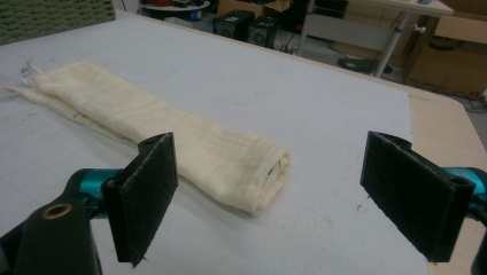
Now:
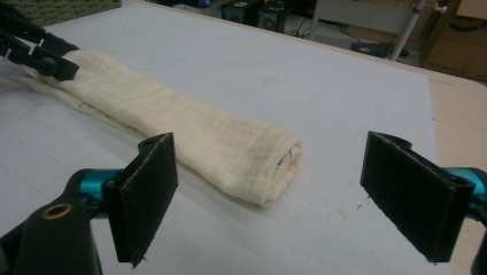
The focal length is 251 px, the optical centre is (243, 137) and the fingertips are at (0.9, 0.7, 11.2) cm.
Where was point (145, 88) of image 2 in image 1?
[140, 100]
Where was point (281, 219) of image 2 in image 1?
[271, 226]
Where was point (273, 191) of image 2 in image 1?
[264, 200]
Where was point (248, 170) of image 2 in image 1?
[240, 179]
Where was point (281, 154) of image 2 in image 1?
[271, 164]
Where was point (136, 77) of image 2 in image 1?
[130, 89]
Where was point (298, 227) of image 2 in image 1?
[286, 234]
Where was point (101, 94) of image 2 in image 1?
[97, 105]
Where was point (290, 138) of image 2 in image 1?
[279, 149]
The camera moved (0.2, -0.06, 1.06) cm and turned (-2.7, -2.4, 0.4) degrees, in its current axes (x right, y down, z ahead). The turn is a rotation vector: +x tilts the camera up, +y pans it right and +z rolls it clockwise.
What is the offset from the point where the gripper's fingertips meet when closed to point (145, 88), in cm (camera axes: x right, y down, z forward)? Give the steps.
Match in image 1: (140, 100)
Lens distortion: small
Corrected for the turn = (140, 100) rotated by (2.7, 2.4, -0.4) degrees = (151, 89)
Shift in x = 151 - 145 = 6 px, too small to triangulate
Depth by eye ≈ 26.2 cm
Right of the camera = (x - centre x) × depth / focal length = (145 - 243) × 26.2 / 251 = -10.2 cm
Down from the camera = (y - centre y) × depth / focal length = (88 - 137) × 26.2 / 251 = -5.1 cm
Offset = (right, down, depth) - fingertips = (-10.2, -5.1, 26.2) - (0.9, 0.7, 11.2) = (-11.1, -5.8, 15.0) cm
Between the fingers? no
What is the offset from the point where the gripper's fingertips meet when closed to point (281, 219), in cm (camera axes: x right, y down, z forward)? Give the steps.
Match in image 1: (271, 226)
Lens distortion: small
Corrected for the turn = (271, 226) rotated by (2.7, 2.4, -0.4) degrees = (282, 213)
Shift in y = 213 - 219 = -6 px, too small to triangulate
Depth by eye ≈ 18.1 cm
Right of the camera = (x - centre x) × depth / focal length = (281 - 243) × 18.1 / 251 = 2.7 cm
Down from the camera = (y - centre y) × depth / focal length = (219 - 137) × 18.1 / 251 = 5.9 cm
Offset = (right, down, depth) - fingertips = (2.7, 5.9, 18.1) - (0.9, 0.7, 11.2) = (1.8, 5.2, 6.9) cm
Between the fingers? no
